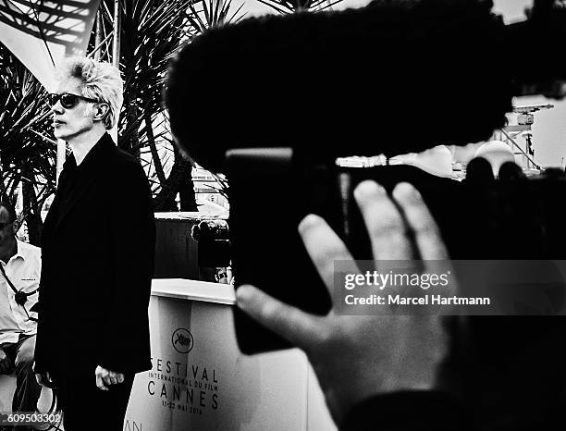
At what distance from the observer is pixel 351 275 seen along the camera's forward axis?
1252mm

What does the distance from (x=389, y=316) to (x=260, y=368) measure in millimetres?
878

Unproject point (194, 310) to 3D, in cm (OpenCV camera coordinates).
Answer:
(-31, 33, 226)

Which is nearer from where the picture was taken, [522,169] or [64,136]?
[522,169]

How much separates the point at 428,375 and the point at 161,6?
342cm

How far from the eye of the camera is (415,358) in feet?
3.93

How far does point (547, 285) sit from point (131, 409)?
1760 mm

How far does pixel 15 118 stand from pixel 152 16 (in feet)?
3.69

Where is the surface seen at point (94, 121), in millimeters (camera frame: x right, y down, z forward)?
(-638, -318, 2191)

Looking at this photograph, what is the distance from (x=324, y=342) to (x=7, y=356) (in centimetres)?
223

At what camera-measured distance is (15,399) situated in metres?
2.92

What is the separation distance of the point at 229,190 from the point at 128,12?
2879mm

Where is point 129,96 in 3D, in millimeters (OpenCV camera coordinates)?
(-916, -711, 3871)

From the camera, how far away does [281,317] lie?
4.31 feet

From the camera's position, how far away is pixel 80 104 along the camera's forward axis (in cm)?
219

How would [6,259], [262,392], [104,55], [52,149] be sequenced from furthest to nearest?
[52,149]
[104,55]
[6,259]
[262,392]

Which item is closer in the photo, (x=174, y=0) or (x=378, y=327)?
(x=378, y=327)

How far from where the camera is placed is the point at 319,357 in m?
1.25

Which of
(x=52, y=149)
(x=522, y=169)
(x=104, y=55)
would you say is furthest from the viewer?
(x=52, y=149)

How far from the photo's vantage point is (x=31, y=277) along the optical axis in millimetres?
3105

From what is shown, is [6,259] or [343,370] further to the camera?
[6,259]

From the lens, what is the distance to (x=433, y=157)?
4.14 ft

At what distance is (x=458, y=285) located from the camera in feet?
4.00
